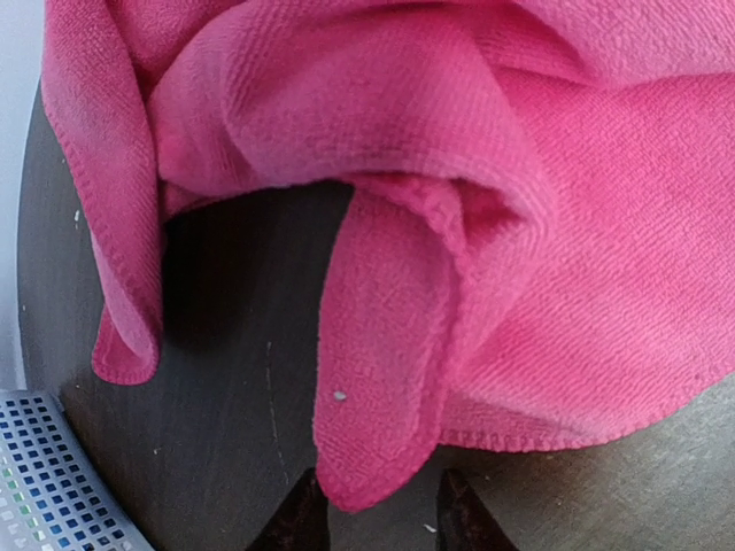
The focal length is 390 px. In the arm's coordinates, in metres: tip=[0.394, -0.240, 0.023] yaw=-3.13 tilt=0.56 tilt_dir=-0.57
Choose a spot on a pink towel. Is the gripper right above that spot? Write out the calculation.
Pink towel: at (494, 303)
Where the gripper would land: (399, 466)
Error right in the image ~ 0.027 m
Error up in the image ~ 0.054 m
Image right, in the arm's axes = (cos(yaw), sin(yaw)) = (cos(-3.13), sin(-3.13)) = (-1.000, -0.012)
Image up, in the arm's axes = (-sin(yaw), cos(yaw)) = (0.012, -1.000)
Move = error right * image right + error up * image up = 0.027 * (-1.000, -0.012) + 0.054 * (0.012, -1.000) = (-0.026, -0.054) m
Goal = tip + move = (0.394, -0.240) + (-0.026, -0.054) = (0.368, -0.294) m
Distance to move = sqrt((-0.026)**2 + (-0.054)**2) = 0.060 m
Lined up (within 0.02 m)? 0.060 >= 0.02, so no
